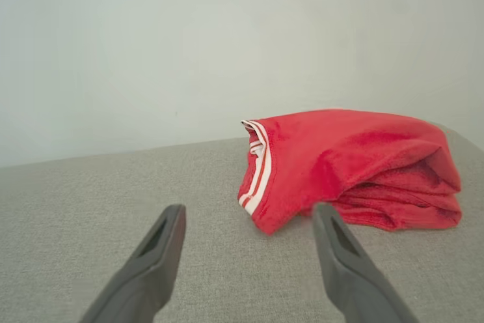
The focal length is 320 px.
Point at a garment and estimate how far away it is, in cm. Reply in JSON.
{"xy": [365, 161], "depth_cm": 26.8}
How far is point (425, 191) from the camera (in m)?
0.271
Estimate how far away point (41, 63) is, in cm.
53.7
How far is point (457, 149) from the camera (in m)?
0.401
